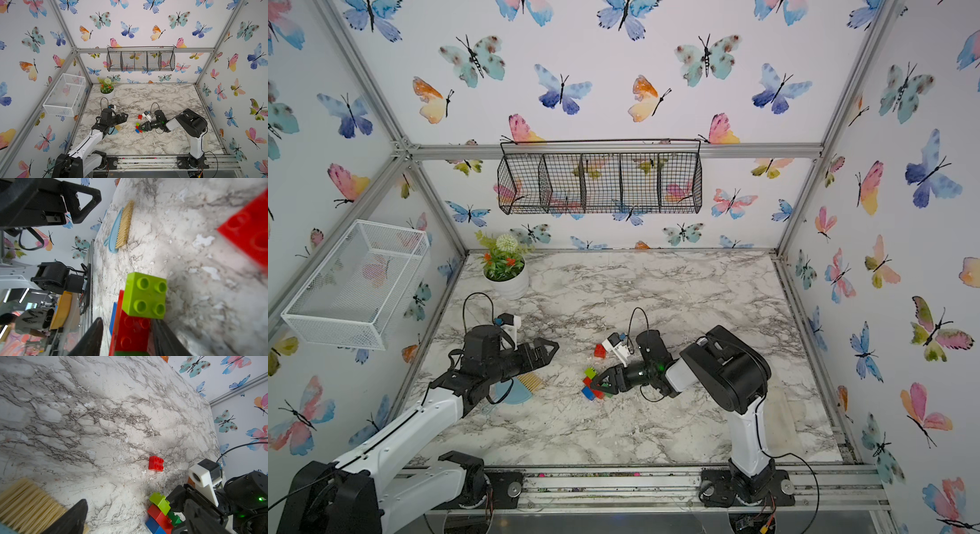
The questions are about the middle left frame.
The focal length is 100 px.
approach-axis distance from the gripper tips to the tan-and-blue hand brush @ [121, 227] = 191 mm.
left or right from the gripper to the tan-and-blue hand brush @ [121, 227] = Left.
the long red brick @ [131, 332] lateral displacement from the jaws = 4 mm right.
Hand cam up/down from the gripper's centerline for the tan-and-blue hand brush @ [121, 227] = Up.
